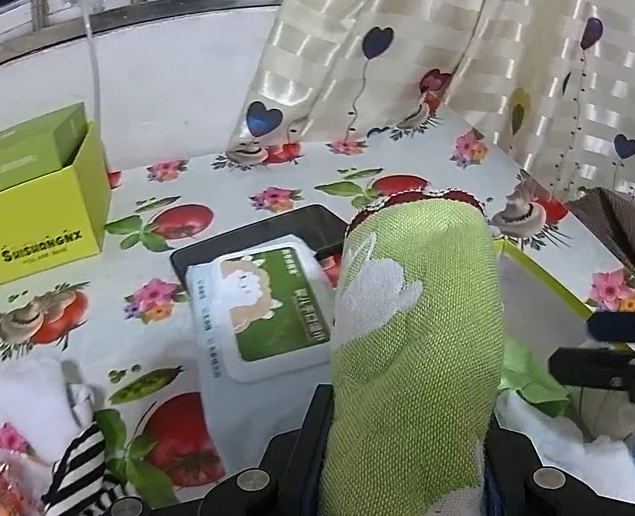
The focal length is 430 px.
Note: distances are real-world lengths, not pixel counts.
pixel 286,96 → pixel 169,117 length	15.5 centimetres.
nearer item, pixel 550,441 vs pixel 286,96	Pixel 550,441.
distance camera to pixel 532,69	52.5 centimetres.
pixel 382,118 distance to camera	57.4 centimetres.
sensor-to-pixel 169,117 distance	51.5 centimetres.
